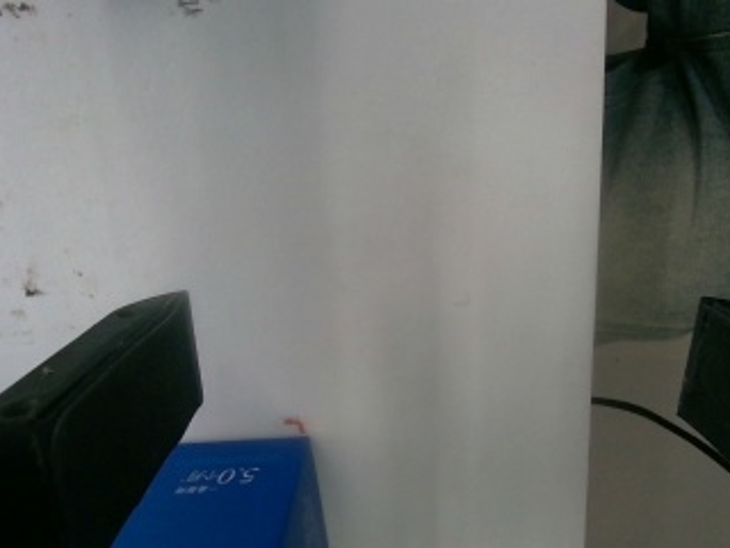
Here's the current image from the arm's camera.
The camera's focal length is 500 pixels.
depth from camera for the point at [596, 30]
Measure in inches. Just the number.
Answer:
7.6
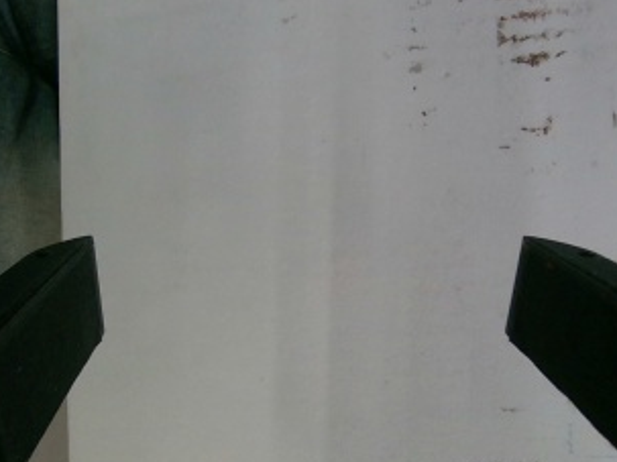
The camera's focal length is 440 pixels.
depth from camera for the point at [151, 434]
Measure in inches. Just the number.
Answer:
8.8
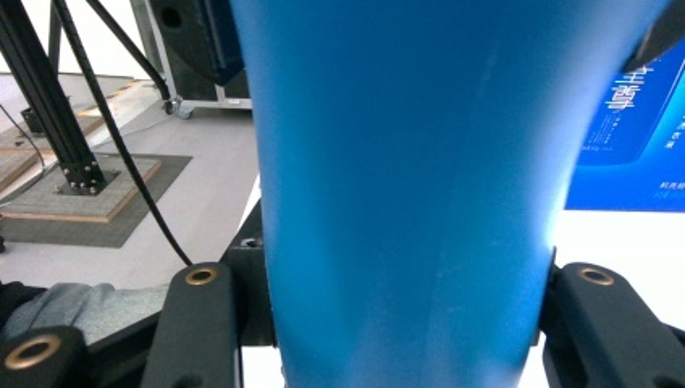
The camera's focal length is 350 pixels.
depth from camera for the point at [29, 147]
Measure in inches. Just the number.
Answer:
64.3
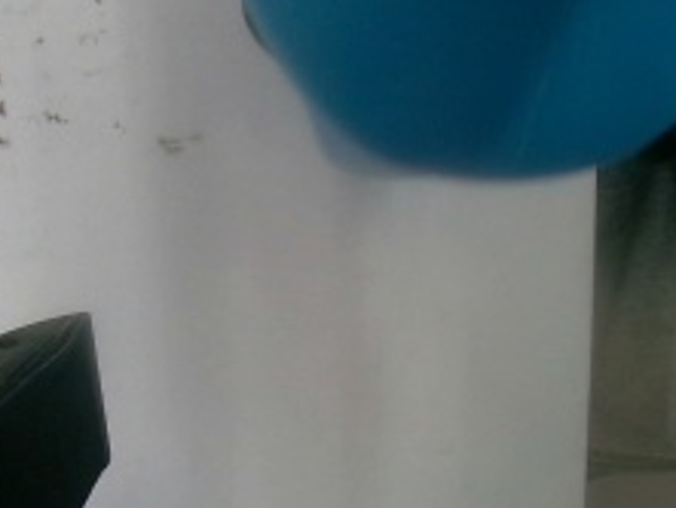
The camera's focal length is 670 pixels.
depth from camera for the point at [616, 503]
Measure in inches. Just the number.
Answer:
39.2
